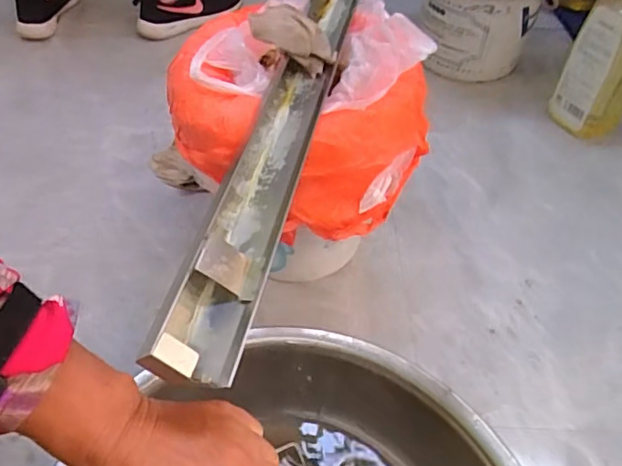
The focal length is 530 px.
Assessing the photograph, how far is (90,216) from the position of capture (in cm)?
74.0

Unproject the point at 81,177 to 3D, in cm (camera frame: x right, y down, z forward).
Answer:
(-35.2, -8.5, 78.1)

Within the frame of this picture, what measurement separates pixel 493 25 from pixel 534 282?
43.2 centimetres

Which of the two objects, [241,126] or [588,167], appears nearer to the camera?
[241,126]

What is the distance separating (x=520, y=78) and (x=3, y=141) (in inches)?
35.76

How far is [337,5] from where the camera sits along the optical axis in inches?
24.15

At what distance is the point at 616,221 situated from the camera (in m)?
0.75

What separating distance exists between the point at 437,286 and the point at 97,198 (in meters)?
0.49

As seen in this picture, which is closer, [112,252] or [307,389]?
[307,389]

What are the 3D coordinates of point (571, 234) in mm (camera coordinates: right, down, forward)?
(336, -1, 736)

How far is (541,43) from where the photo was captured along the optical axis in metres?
1.04

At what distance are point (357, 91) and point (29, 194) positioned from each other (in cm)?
54.2

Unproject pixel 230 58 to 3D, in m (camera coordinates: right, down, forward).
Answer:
(-0.080, -0.175, 0.516)

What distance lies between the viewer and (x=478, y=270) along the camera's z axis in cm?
70.0

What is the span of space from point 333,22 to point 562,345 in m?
0.44

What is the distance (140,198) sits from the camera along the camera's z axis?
2.479 feet

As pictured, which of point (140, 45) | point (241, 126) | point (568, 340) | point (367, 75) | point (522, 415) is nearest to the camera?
point (241, 126)

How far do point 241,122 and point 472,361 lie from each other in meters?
0.38

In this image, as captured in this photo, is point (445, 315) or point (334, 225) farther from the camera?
point (445, 315)

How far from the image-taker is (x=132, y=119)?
2.854 feet

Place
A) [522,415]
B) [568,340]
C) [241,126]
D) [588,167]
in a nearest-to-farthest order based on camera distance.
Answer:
1. [241,126]
2. [522,415]
3. [568,340]
4. [588,167]

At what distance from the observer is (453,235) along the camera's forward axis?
73.2 cm

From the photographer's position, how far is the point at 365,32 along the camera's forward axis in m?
0.55
